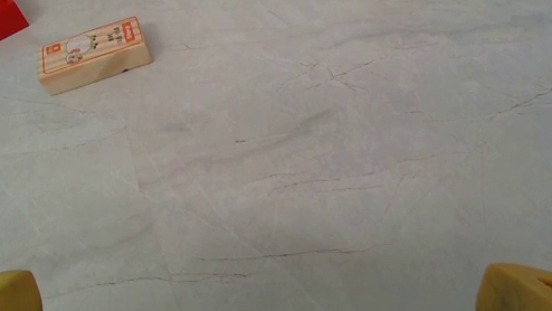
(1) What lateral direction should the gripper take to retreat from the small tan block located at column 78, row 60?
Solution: Right
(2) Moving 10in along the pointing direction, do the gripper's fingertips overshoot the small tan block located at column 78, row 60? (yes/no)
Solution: Yes
